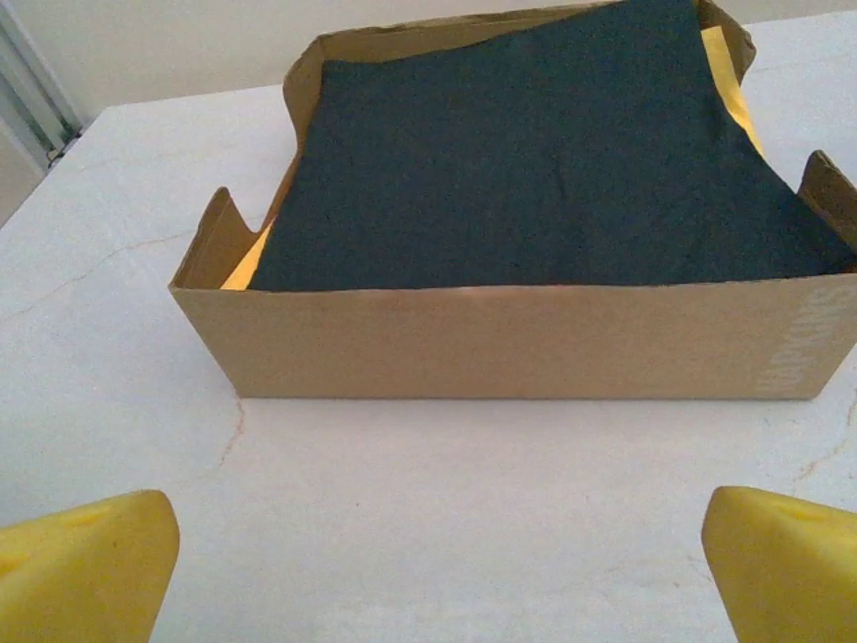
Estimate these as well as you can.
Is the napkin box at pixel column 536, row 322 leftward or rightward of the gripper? right
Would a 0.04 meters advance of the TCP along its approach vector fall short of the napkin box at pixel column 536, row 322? yes
